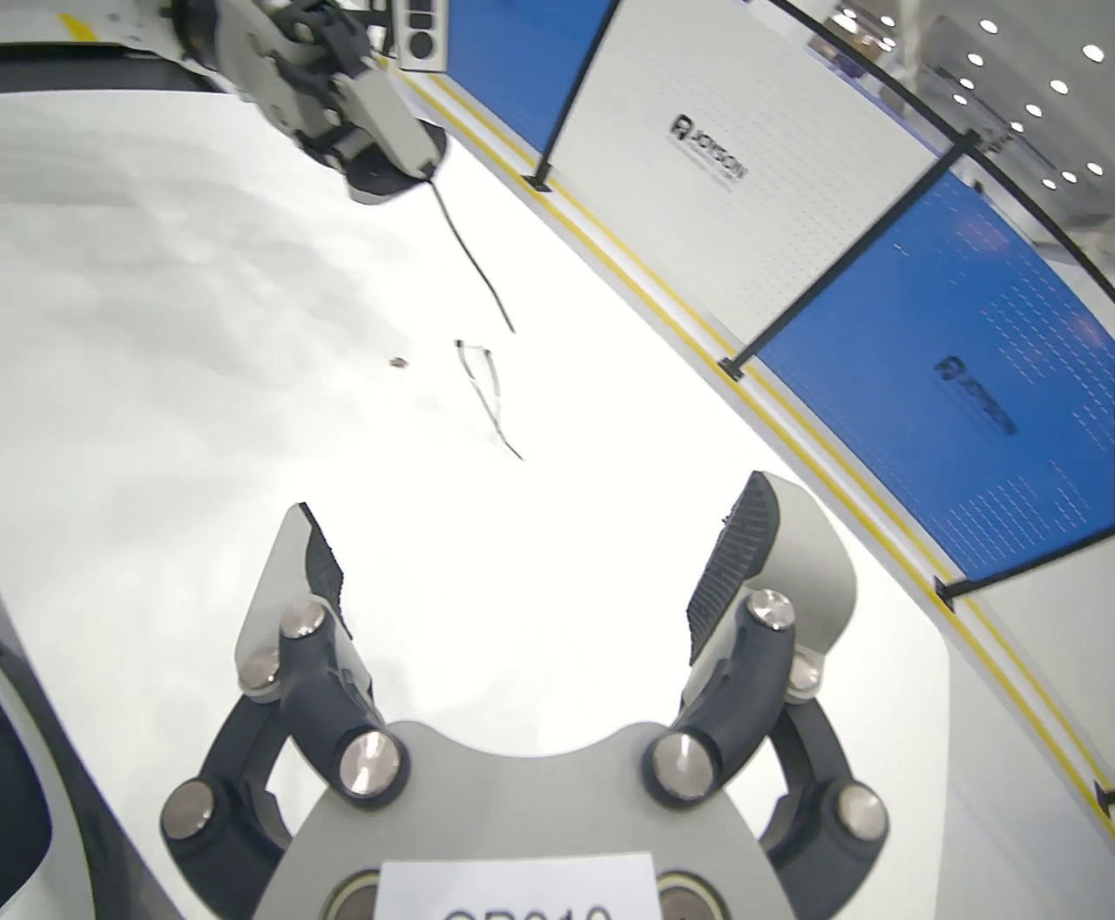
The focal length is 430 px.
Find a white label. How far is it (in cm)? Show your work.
Pixel: (518, 885)
Edges: (378, 886), (656, 886)
Span in the image = 656 − 378 = 278 px
Actual span ≈ 3.2 cm
Depth = focal length × actual span ÷ span in the image = 430 × 3.2 ÷ 278 = 4.9 cm
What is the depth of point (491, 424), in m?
0.330
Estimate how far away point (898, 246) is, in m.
1.426
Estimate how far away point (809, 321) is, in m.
1.688
